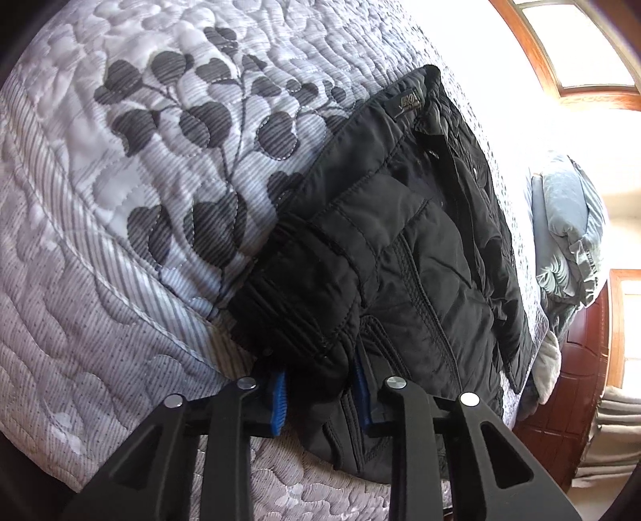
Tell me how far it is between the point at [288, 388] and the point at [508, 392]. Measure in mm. That's roughly 755 mm.
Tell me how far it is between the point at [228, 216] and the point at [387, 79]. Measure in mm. That's roughly 187 mm.
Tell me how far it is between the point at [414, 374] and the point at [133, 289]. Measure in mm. That's roughly 165 mm.
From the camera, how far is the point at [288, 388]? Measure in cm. Around 9.4 cm.
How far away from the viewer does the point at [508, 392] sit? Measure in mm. Around 495 mm.
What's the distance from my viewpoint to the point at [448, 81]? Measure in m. Roughly 0.299 m.
